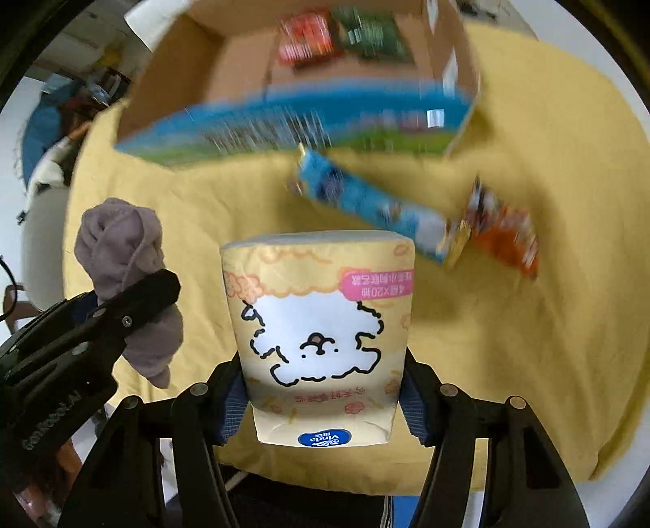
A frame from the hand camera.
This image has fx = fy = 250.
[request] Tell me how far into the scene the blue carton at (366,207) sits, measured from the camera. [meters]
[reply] That's 0.215 meters.
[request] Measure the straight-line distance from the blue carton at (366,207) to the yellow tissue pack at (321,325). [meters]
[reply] Straight line: 0.159 meters.
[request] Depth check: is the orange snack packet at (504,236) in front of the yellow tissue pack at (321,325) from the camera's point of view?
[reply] No
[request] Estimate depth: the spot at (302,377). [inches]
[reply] The camera is 3.4 inches from the spot at (302,377).
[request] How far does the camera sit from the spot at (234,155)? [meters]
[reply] 0.245 meters, roughly.
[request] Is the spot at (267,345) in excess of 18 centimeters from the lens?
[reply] No
